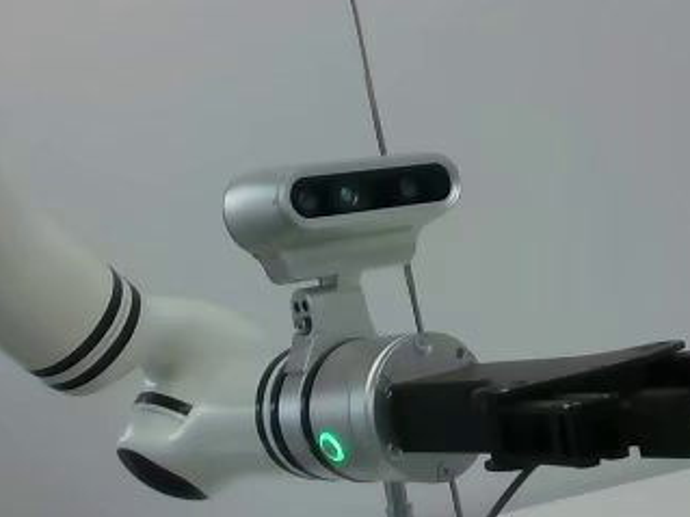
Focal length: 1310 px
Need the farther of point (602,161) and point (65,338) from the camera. point (602,161)
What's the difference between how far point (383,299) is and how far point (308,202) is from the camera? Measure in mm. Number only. 372
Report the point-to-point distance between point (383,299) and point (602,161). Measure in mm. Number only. 183
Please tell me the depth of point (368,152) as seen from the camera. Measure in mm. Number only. 895
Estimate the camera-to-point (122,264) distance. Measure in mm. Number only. 877
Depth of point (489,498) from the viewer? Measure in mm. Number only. 906
